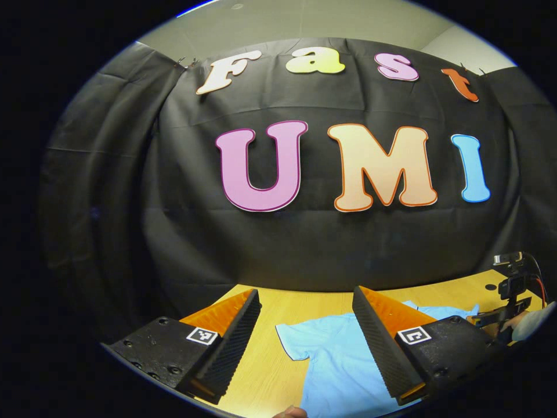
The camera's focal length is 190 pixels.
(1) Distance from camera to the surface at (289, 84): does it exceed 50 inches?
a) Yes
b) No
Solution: b)
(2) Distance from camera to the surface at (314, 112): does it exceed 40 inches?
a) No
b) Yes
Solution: a)
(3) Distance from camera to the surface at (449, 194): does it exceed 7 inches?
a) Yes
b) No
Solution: a)
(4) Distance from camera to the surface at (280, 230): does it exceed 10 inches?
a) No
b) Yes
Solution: b)
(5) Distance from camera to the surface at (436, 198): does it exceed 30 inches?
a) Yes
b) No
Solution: b)
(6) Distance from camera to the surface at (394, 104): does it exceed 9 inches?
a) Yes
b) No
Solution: a)
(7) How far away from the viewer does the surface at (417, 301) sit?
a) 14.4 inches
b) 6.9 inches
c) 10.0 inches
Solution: a)
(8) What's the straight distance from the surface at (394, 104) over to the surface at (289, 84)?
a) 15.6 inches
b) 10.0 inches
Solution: a)
